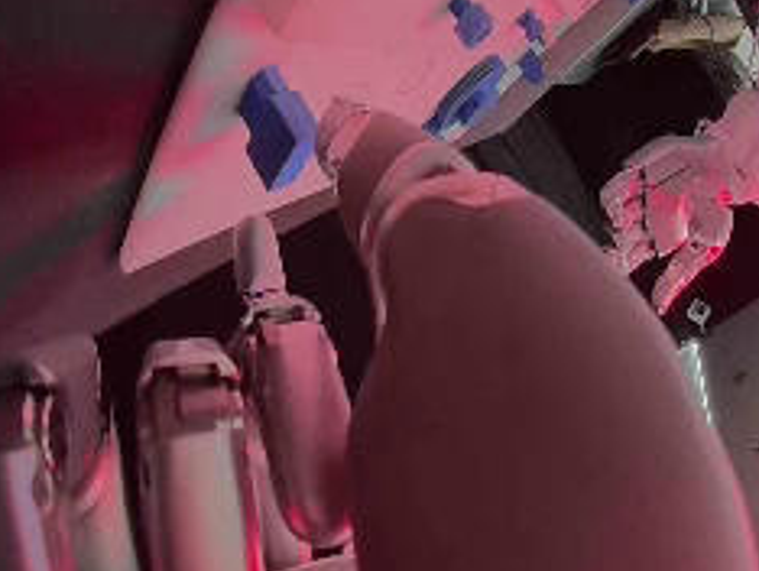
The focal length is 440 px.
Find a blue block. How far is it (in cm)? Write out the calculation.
Location: (280, 121)
Edges: (253, 80), (298, 170)
Apparent span = √((298 - 253)² + (170 - 80)²) = 101 px
Physical span ≈ 2.6 cm
Distance = focal length · physical span / apparent span = 440 · 2.6 / 101 = 11.3 cm
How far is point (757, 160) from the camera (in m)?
0.294
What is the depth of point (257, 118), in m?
0.121
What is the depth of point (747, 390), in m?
1.877
